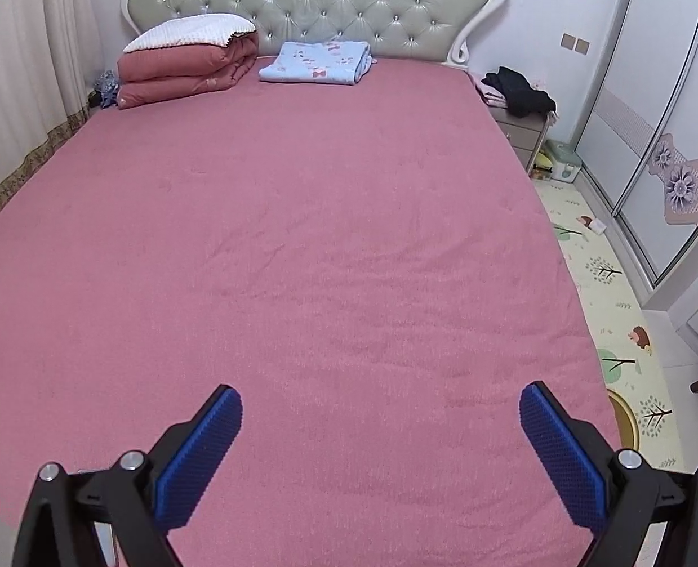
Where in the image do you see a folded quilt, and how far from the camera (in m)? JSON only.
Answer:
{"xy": [183, 66], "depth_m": 1.147}

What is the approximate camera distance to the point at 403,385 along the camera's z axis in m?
0.494

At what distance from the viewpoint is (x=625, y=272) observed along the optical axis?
1362 millimetres

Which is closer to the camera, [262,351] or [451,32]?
[262,351]

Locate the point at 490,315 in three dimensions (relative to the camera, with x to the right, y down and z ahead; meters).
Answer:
(0.248, 0.056, 0.576)

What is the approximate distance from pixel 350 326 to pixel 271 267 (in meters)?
0.193

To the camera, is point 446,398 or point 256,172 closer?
point 446,398

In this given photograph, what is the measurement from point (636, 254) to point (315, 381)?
171.3cm

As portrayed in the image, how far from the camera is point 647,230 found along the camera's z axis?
1230mm

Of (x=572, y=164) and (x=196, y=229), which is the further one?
(x=572, y=164)

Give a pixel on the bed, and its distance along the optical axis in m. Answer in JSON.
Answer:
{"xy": [324, 252], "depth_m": 0.659}

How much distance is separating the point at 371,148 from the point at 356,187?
0.200 meters

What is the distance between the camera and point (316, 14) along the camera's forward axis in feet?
4.487

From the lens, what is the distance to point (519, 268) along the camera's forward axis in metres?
0.650

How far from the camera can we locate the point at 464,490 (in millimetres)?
388

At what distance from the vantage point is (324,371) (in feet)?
1.660

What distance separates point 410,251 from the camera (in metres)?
0.665

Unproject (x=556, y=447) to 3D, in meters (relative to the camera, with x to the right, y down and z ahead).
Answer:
(0.062, 0.051, 0.084)
